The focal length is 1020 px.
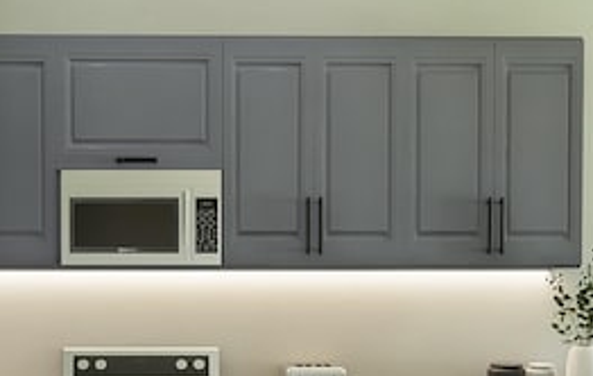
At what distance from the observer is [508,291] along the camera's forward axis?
4.70 metres

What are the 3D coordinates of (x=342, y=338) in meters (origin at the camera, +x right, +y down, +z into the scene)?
(0.21, 0.68, 4.59)

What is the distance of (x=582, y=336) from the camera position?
15.1ft

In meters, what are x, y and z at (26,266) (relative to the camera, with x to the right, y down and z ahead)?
(-1.09, 0.31, 4.03)

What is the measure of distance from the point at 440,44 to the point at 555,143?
24.5 inches

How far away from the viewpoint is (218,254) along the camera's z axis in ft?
13.6

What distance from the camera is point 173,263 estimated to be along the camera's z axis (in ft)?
13.4

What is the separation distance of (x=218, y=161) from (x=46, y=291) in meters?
1.01

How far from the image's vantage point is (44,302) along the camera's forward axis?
4.42 metres

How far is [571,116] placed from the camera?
437cm

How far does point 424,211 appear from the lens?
168 inches

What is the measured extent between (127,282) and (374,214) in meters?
1.13

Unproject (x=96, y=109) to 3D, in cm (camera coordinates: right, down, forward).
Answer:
(-81, -32, 410)

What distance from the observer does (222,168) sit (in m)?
4.15

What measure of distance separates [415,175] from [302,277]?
2.36 ft

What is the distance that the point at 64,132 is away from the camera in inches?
160

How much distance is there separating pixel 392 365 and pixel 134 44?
1.82m

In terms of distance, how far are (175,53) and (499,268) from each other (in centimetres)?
159
